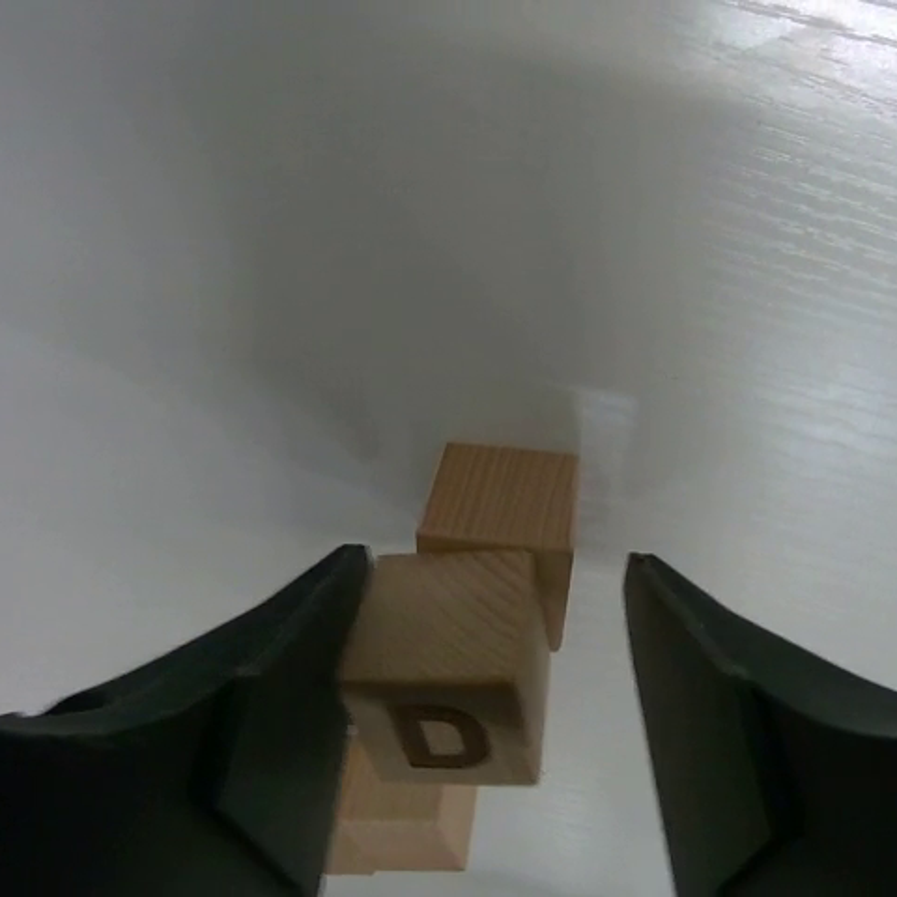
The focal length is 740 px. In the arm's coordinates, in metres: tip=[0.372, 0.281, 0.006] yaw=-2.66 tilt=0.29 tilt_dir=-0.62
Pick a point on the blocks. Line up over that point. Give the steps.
Blocks: at (496, 501)
Spot straight below the gripper: (491, 564)
Gap right in the image ~ 0.001 m
Gap up in the image ~ 0.013 m
Image right, in the arm's axes = (cos(yaw), sin(yaw)) = (cos(-2.66), sin(-2.66)) = (-0.886, -0.463)
Image up, in the arm's axes = (-sin(yaw), cos(yaw)) = (0.463, -0.886)
Move = gap right * image right + gap up * image up = 0.001 * (-0.886, -0.463) + 0.013 * (0.463, -0.886) = (0.005, -0.012) m
Target = tip + move = (0.372, 0.281) + (0.005, -0.012) = (0.377, 0.269) m
Distance to move = sqrt(0.005**2 + (-0.012)**2) = 0.013 m
Lined up before moving (within 0.02 m)? 0.013 < 0.02, so yes
